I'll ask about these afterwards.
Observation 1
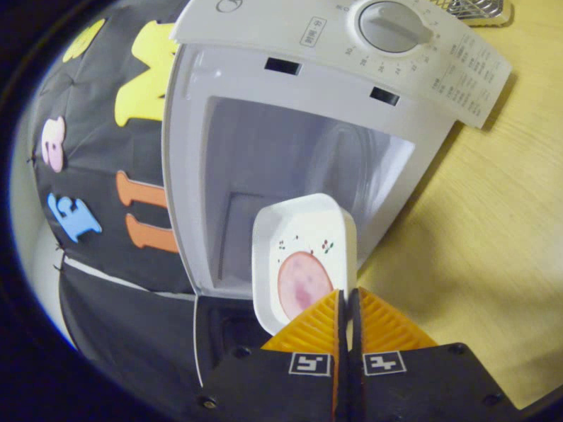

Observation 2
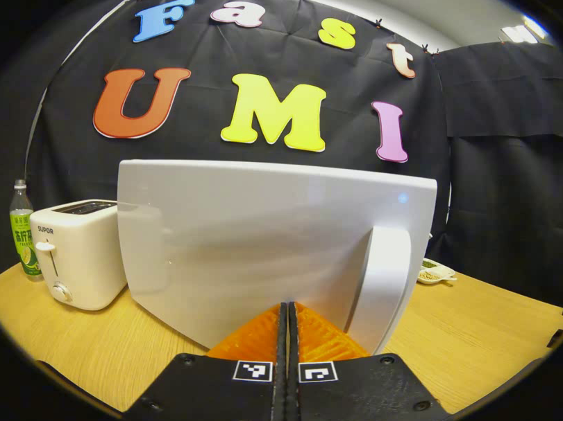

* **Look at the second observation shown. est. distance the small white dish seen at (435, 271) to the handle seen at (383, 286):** 52.0 cm
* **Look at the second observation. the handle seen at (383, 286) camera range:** 10.5 cm
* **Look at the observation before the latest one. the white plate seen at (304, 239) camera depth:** 20.4 cm
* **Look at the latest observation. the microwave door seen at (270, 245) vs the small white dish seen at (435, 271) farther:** the small white dish
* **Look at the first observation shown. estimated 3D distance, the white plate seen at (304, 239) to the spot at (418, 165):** 12.7 cm
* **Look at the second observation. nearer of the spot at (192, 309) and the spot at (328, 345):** the spot at (328, 345)
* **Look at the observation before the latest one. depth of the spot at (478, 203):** 12.4 cm
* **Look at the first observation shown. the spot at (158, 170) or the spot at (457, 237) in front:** the spot at (457, 237)
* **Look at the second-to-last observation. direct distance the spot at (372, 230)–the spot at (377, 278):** 9.2 cm
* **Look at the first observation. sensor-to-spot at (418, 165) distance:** 16.7 cm
